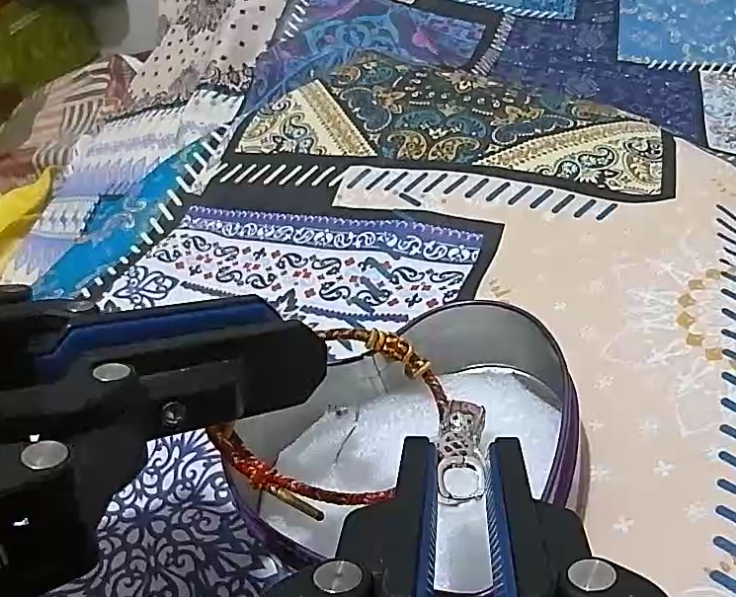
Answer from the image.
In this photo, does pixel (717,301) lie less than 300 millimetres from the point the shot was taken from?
Yes.
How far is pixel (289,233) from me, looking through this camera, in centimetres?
~29.4 centimetres.
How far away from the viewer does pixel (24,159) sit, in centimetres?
~96.3 centimetres.
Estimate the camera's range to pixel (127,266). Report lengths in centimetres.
~29.4 centimetres.
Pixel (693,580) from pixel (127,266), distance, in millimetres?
~278 millimetres.
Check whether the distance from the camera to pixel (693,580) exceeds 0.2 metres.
No.
